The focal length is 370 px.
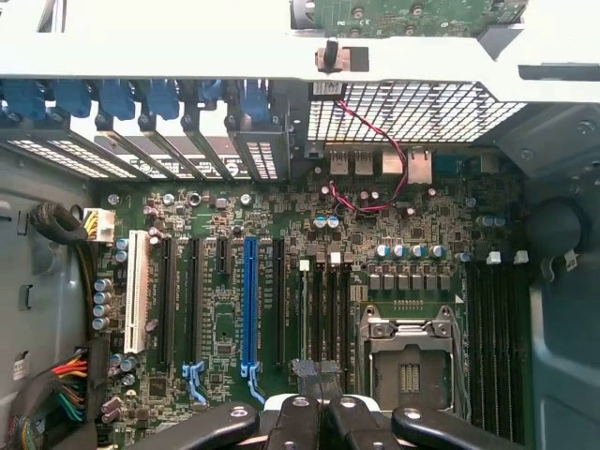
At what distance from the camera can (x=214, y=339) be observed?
0.888 feet

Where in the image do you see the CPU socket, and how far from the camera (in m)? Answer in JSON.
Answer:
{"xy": [407, 361], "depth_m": 0.267}

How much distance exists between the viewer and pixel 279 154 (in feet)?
0.68

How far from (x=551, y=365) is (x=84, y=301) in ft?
1.11

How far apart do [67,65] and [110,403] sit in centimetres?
22.7

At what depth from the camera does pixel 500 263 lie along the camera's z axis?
0.894ft

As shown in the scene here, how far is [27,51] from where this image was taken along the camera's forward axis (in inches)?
5.18

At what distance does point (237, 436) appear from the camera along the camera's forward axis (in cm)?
8.0

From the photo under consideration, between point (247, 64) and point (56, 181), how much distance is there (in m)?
0.18

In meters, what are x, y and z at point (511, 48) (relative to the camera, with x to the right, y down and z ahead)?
(0.174, -0.149, 0.299)

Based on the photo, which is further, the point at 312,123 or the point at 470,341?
the point at 470,341

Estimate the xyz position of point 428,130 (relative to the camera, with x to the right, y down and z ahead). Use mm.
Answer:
(79, -60, 225)

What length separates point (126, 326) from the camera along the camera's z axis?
255 mm

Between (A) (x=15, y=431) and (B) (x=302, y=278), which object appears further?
(B) (x=302, y=278)

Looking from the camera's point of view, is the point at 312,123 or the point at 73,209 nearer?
the point at 312,123

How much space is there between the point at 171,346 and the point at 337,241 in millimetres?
143

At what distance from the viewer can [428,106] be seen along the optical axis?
0.623 ft

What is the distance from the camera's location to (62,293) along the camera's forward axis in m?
0.25
